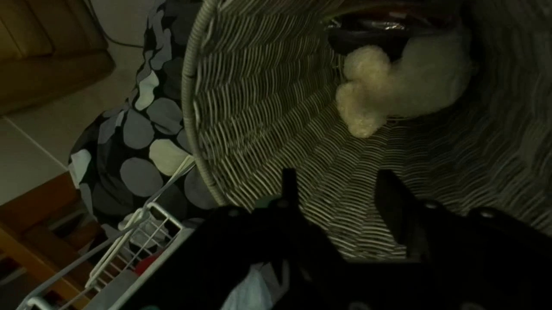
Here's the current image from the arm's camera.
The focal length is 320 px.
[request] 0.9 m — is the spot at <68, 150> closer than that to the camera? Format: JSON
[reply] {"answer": false}
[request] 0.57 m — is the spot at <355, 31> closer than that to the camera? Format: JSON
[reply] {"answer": true}
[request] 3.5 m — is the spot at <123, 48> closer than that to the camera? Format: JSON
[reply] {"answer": true}
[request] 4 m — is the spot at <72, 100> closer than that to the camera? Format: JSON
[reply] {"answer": true}
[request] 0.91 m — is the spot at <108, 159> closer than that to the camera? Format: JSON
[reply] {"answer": true}
